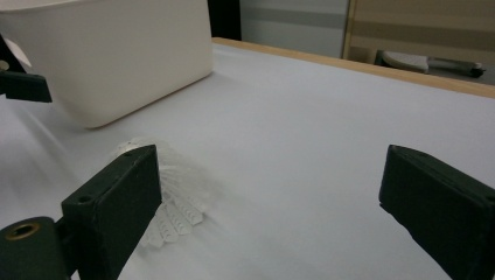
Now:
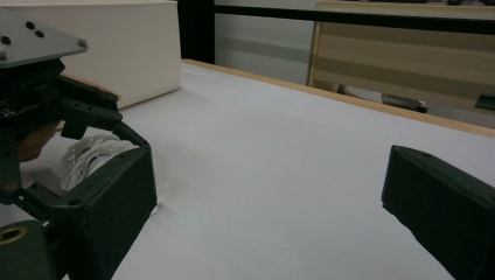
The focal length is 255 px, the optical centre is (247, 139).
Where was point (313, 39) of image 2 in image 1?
[349, 1]
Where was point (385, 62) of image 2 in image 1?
[436, 21]
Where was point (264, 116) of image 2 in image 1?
[305, 101]
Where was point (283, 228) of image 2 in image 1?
[341, 241]
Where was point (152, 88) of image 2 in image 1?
[184, 76]
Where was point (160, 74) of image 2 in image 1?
[191, 61]
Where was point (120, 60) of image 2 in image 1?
[151, 51]
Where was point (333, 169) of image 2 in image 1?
hidden
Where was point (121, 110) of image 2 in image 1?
[155, 102]
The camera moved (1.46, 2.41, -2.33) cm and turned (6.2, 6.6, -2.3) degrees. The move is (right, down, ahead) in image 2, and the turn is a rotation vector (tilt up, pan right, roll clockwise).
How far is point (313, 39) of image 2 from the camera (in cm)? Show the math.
In image 1: (349, 1)
Lens distortion: small
With the camera's turn undone = (349, 1) rotated by (-6.2, -6.6, 2.3) degrees = (317, 42)
Disparity in x = 317 - 313 = 4 px, too small to triangulate
Depth ~ 143.4 cm
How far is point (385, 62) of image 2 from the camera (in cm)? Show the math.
In image 1: (436, 21)
Lens distortion: small
With the camera's turn undone = (436, 21) rotated by (-6.2, -6.6, 2.3) degrees = (391, 66)
Disparity in x = 391 - 385 = 6 px, too small to triangulate
Depth ~ 128.0 cm
